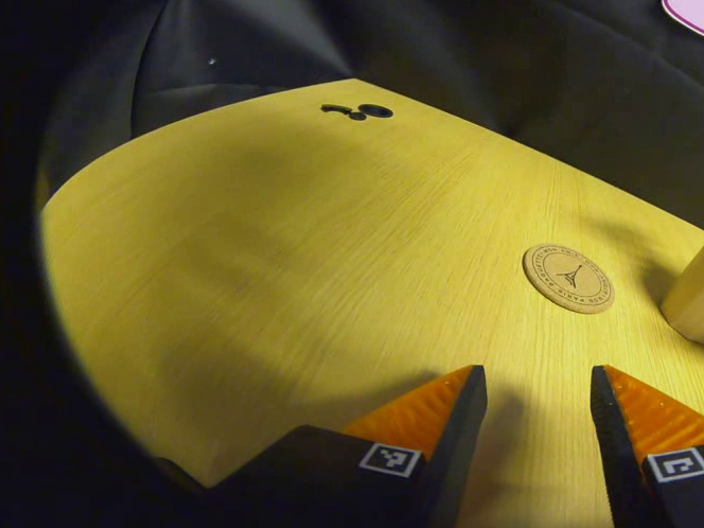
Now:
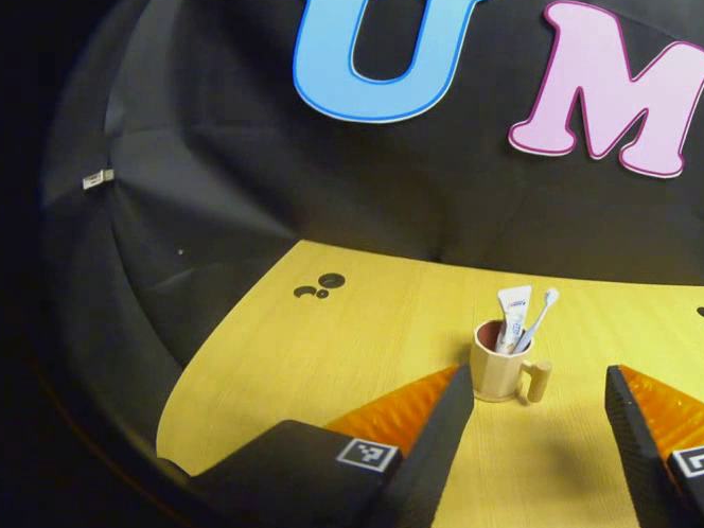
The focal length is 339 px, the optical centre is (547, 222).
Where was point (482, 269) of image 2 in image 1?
[561, 161]
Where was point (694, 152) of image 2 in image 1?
out of view
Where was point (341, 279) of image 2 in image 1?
[388, 113]
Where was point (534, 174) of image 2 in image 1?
[674, 51]
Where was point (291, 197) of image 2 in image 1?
[368, 23]
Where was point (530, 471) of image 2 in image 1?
hidden
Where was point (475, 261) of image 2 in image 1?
[560, 147]
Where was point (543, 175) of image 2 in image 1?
[683, 56]
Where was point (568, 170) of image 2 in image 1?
out of view
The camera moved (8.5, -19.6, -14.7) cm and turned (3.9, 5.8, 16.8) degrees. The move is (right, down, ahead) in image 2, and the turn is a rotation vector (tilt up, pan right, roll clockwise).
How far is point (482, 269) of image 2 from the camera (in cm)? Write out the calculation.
Match in image 1: (561, 161)
Lens distortion: too large to triangulate
Depth ≈ 75.5 cm
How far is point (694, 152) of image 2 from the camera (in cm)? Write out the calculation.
Match in image 1: out of view, so can't triangulate
Depth ≈ 62.8 cm
